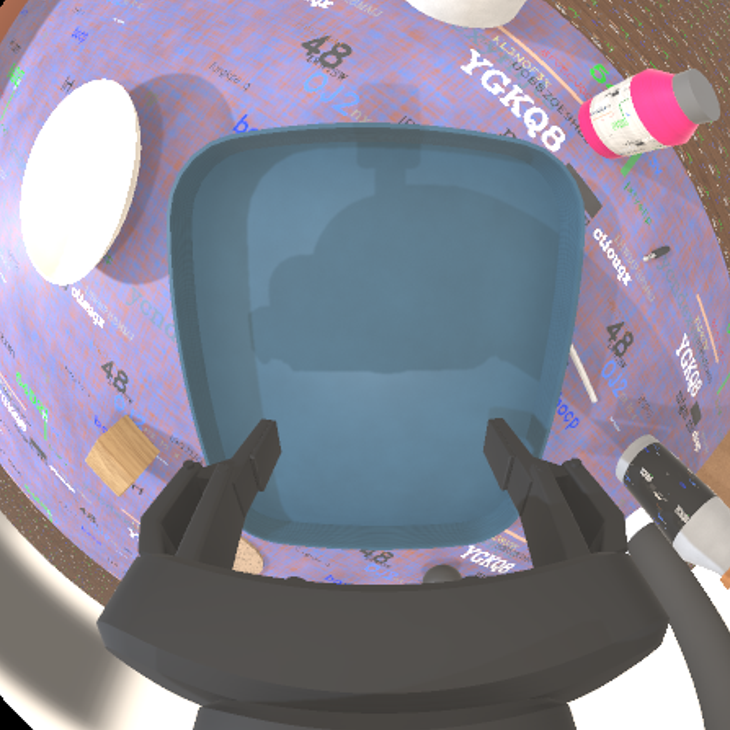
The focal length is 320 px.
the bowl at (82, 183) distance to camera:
15.9cm
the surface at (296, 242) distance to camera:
18.0cm
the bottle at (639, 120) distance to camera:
9.1cm
